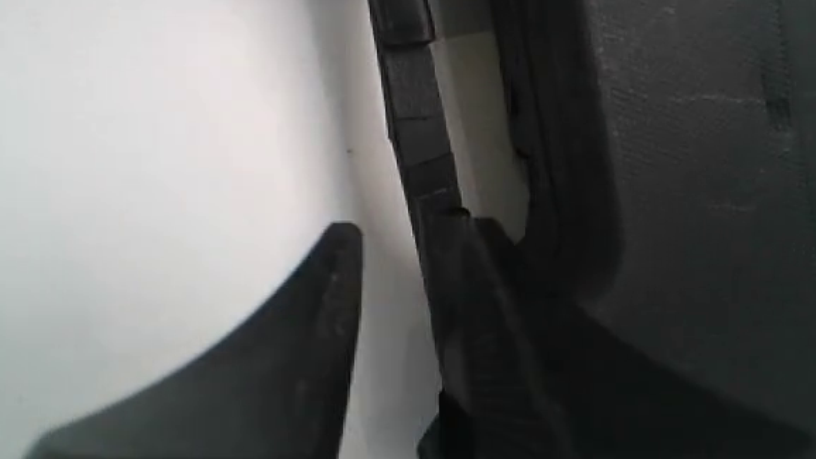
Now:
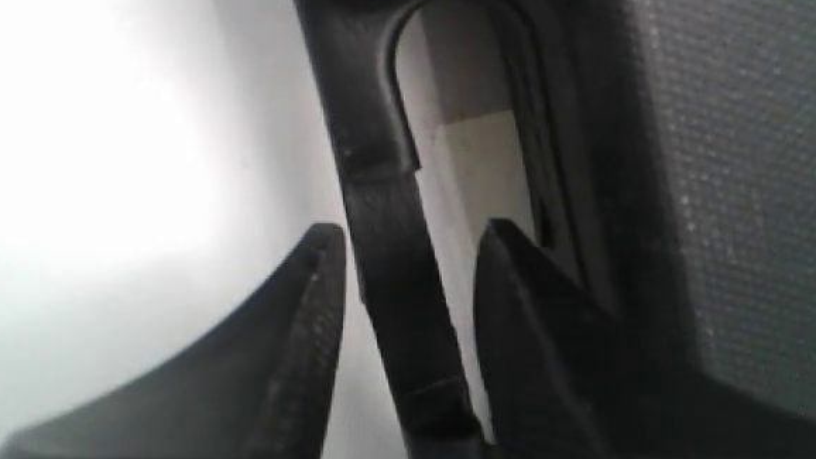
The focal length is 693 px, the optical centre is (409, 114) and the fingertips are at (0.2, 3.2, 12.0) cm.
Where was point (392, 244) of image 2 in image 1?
[414, 94]
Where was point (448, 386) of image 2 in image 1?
[447, 193]
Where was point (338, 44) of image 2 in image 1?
out of view
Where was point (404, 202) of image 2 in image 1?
[422, 65]
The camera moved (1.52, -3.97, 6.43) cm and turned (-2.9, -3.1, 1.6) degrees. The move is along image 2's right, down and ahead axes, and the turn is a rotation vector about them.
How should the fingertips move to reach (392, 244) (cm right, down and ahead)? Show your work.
Match in image 1: (414, 94)
Lens distortion: small
Corrected for the turn = (414, 94) rotated by (2.9, 3.1, -1.6) degrees = (451, 58)
Shift in y = 58 - 244 = -186 px
Pixels from centre = 58 - 114 = -56 px
Depth = (focal length · move down - pixels from centre · move ahead) / shift = (693 · (-3.97) - (-56) · 6.43) / (-186) = (-2751.21 - (-360.08)) / (-186) = -2391.13 / (-186) = 12.9 cm
Right of the camera = (x - centre x) · depth / focal length = (392 - 409) · 12.9 / 693 = -0.3 cm
Down from the camera = (y - centre y) · depth / focal length = (244 - 114) · 12.9 / 693 = 2.4 cm
From the fingertips = (right, down, depth) - fingertips = (-0.3, 2.4, 12.9) - (0.2, 3.2, 12.0) = (-0.5, -0.8, 0.9) cm
If I closed now, would that point be between the fingertips? maybe
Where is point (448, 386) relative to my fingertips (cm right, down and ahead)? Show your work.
Match in image 1: (447, 193)
Lens distortion: small
Corrected for the turn = (447, 193) rotated by (2.9, 3.1, -1.6) degrees = (486, 156)
Shift in y = 156 - 386 = -230 px
Pixels from centre = 156 - 114 = 42 px
Depth = (focal length · move down - pixels from centre · move ahead) / shift = (693 · (-3.97) - 42 · 6.43) / (-230) = (-2751.21 - 270.06) / (-230) = -3021.27 / (-230) = 13.1 cm
Right of the camera = (x - centre x) · depth / focal length = (448 - 409) · 13.1 / 693 = 0.7 cm
Down from the camera = (y - centre y) · depth / focal length = (386 - 114) · 13.1 / 693 = 5.1 cm
From the fingertips = (right, down, depth) - fingertips = (0.7, 5.1, 13.1) - (0.2, 3.2, 12.0) = (0.5, 1.9, 1.1) cm
If I closed now, would that point be between the fingertips? no
